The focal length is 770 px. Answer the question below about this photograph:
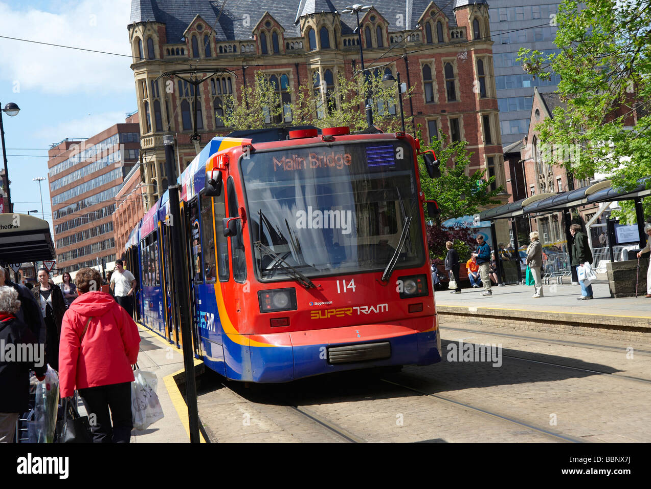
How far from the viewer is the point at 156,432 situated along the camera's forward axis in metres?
7.09

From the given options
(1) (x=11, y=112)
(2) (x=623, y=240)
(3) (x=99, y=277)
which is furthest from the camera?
(1) (x=11, y=112)

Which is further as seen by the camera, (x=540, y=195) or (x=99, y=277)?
(x=540, y=195)

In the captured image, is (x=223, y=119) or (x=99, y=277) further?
(x=223, y=119)

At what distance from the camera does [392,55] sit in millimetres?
58606

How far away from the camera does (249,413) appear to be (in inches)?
338

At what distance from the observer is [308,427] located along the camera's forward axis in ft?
24.5

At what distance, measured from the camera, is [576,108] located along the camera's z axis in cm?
1744

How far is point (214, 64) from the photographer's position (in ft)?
185

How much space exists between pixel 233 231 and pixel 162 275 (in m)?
7.69

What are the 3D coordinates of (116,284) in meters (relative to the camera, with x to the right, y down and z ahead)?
(-4.71, 0.90, 17.32)

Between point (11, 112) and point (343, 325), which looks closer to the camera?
point (343, 325)

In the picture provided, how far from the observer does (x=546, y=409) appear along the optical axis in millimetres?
7450

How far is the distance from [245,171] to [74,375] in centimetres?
381

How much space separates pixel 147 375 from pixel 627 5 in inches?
511

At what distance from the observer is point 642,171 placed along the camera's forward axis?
14.9 m

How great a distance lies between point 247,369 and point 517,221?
2464 inches

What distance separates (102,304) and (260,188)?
3364 millimetres

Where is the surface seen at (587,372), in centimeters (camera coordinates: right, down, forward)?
(326, 159, 953)

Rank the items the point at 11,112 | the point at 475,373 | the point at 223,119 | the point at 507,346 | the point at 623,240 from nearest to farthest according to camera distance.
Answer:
the point at 475,373, the point at 507,346, the point at 623,240, the point at 11,112, the point at 223,119

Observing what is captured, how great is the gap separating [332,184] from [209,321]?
9.06 ft

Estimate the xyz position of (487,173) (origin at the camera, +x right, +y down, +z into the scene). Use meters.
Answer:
(12.72, -5.58, 60.22)

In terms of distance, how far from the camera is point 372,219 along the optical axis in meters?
8.95
